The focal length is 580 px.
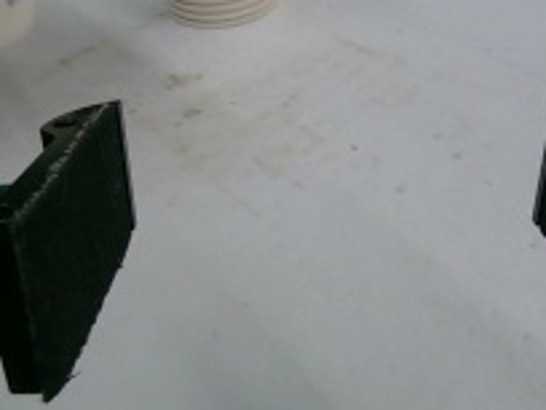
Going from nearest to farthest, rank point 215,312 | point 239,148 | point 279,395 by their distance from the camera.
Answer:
1. point 279,395
2. point 215,312
3. point 239,148

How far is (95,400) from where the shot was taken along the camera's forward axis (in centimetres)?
18.8

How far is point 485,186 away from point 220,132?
0.121 metres

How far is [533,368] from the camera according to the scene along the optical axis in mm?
181

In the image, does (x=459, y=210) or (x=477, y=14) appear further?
(x=477, y=14)

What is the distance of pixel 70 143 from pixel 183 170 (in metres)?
0.167

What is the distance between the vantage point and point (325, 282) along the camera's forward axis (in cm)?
21.0

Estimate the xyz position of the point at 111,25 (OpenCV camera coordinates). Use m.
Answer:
(-0.099, -0.111, 0.354)

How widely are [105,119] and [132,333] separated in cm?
11.7

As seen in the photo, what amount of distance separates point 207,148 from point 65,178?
0.183 metres

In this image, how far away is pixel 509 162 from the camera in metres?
0.243

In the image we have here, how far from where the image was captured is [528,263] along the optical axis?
0.207 metres

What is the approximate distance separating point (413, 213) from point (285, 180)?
0.181 ft

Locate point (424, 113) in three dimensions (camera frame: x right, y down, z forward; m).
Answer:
(0.071, -0.043, 0.269)

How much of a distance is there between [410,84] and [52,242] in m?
0.238

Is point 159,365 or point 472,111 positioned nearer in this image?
point 159,365

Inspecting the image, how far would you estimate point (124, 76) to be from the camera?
1.027 feet

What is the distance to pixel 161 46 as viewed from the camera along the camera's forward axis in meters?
0.332

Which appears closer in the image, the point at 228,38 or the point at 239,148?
the point at 239,148

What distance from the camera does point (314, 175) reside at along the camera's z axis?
0.814 ft

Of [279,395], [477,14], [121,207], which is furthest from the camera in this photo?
[477,14]

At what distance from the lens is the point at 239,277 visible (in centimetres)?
21.5

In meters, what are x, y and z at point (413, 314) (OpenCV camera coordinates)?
(0.048, 0.037, 0.198)
